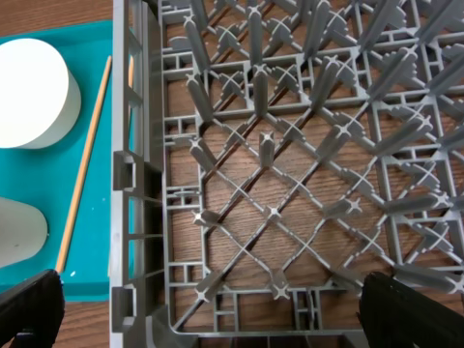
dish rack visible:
YES
